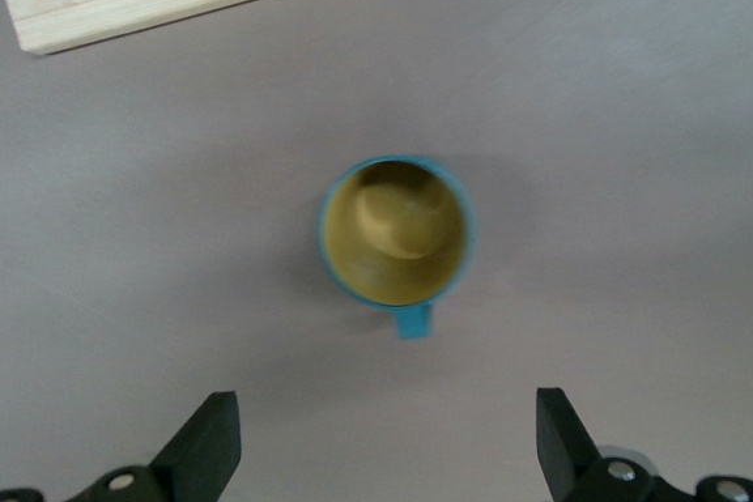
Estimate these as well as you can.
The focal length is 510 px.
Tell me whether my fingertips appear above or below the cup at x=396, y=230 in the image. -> below
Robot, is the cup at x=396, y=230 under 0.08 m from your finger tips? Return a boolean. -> false
